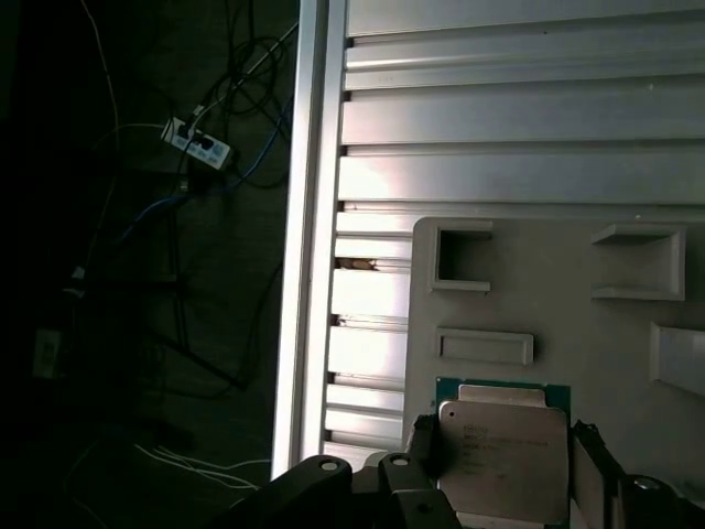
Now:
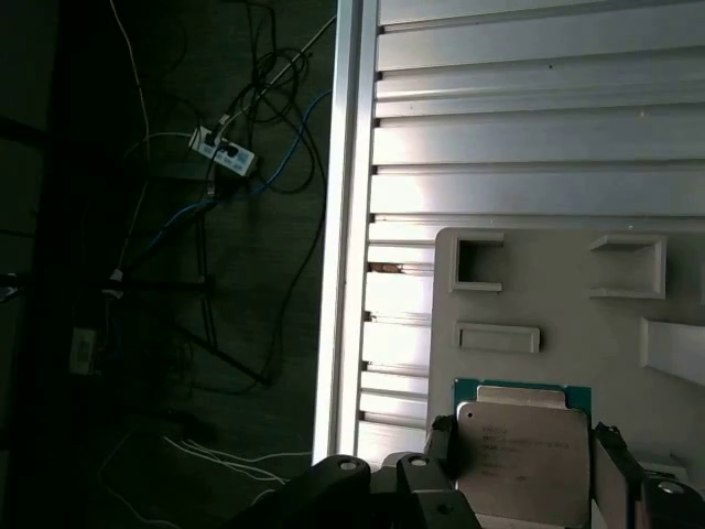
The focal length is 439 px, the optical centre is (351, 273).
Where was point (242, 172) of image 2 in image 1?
[217, 165]
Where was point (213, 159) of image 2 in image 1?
[186, 151]
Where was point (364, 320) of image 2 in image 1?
[330, 324]
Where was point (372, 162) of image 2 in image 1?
[341, 142]
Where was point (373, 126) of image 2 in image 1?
[343, 100]
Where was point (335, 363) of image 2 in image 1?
[297, 374]
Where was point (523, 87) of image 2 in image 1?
[515, 56]
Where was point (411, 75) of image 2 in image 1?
[387, 42]
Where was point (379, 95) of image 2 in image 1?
[350, 64]
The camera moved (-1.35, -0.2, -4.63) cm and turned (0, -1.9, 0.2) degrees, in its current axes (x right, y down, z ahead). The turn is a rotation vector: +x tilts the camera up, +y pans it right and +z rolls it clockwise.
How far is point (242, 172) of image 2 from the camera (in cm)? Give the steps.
Same point in image 1: (217, 165)
Lens distortion: small
Corrected for the turn = (217, 165) rotated by (0, 1.9, -0.2) degrees = (232, 166)
Shift in x = 232 − 242 = -10 px
Pixels from centre = 232 − 351 = -119 px
Depth = (focal length × move right − pixels from centre × move ahead) ÷ shift = (439 × (-1.35) − (-119) × (-4.63)) ÷ (-10) = (-592.65 − 550.97) ÷ (-10) = -1143.62 ÷ (-10) = 114.4 cm
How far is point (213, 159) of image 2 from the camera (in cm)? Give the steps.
Same point in image 1: (186, 151)
Lens distortion: small
Corrected for the turn = (186, 151) rotated by (0, 1.9, -0.2) degrees = (202, 153)
Shift in x = 202 − 213 = -11 px
Pixels from centre = 202 − 351 = -149 px
Depth = (focal length × move right − pixels from centre × move ahead) ÷ shift = (439 × (-1.35) − (-149) × (-4.63)) ÷ (-11) = (-592.65 − 689.87) ÷ (-11) = -1282.52 ÷ (-11) = 116.6 cm
